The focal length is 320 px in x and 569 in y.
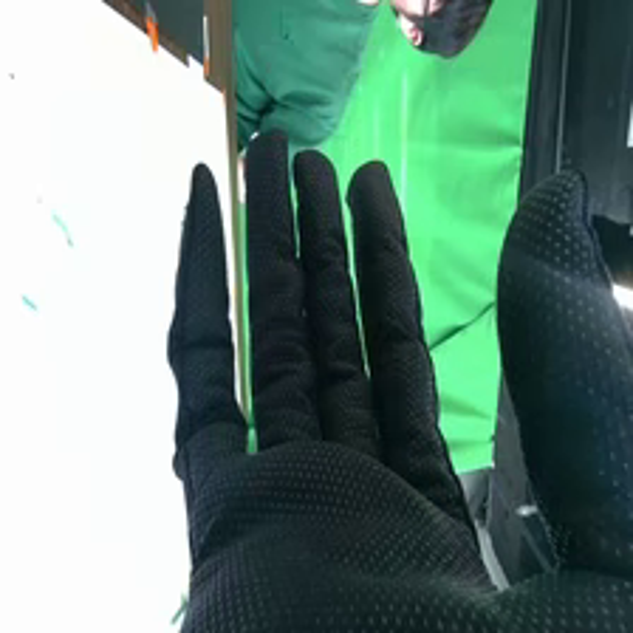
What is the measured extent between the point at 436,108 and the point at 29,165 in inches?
53.75

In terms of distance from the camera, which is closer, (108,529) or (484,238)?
(108,529)

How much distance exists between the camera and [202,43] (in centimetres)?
35.0

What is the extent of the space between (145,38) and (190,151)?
75 mm

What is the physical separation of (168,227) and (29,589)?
0.16m

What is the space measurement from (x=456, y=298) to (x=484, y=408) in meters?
0.32

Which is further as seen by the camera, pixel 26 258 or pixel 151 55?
pixel 151 55

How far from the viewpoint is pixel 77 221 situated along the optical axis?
164 millimetres

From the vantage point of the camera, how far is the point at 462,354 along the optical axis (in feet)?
4.54

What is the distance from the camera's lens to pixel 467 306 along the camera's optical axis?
1.35 metres

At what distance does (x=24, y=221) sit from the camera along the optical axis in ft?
0.45

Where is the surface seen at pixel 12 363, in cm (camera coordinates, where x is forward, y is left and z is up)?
(13.0, 12.6, -1.1)

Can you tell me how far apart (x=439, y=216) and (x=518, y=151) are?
0.36m

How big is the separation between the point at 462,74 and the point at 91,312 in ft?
4.64

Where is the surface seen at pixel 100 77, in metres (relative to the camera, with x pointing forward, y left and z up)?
(0.185, 0.128, 0.078)

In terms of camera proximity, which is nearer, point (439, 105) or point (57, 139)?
point (57, 139)

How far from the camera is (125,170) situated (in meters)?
0.20

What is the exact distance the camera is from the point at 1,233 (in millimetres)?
128

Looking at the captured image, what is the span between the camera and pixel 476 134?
130.2cm

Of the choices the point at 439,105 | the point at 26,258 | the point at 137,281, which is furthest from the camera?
the point at 439,105

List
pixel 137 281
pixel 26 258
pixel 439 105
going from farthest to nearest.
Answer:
pixel 439 105, pixel 137 281, pixel 26 258

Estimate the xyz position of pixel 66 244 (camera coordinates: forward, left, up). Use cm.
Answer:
(15.7, 12.5, 1.9)

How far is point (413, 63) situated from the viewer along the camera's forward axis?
1.27 metres
